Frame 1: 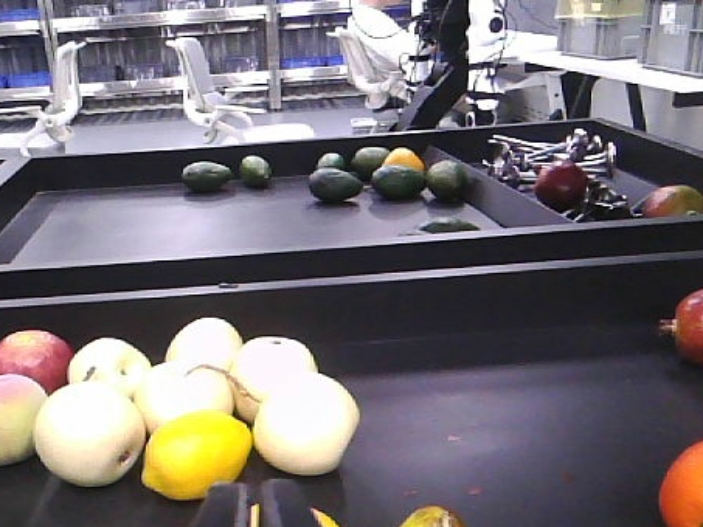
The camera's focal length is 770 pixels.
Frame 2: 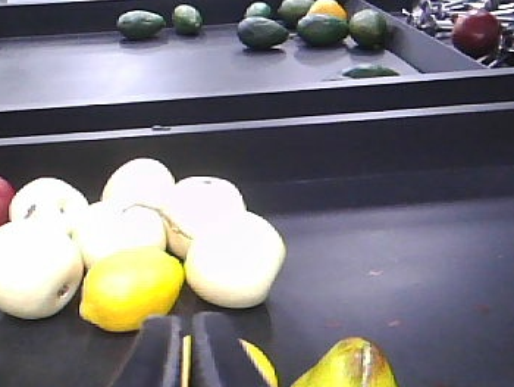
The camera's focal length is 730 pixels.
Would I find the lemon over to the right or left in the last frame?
left
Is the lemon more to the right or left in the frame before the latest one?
left
